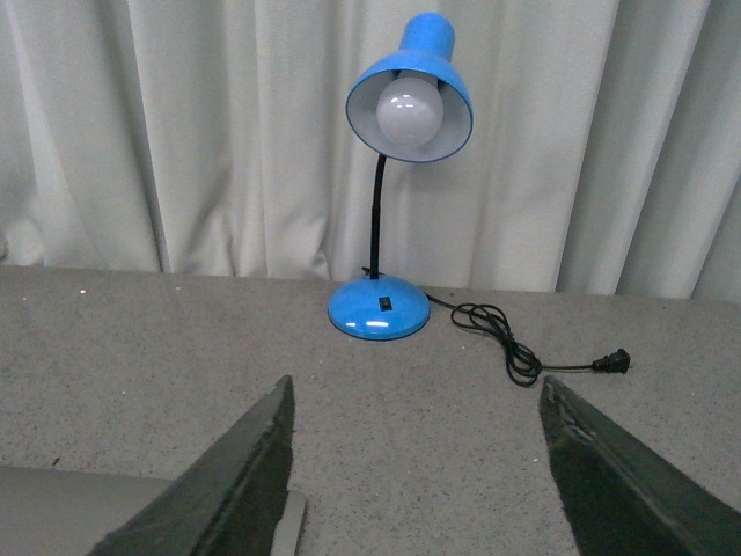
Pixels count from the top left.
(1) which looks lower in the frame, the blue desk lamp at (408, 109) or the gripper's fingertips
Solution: the gripper's fingertips
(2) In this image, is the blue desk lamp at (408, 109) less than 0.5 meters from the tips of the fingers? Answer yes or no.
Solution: yes
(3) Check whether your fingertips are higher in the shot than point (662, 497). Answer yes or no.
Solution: yes
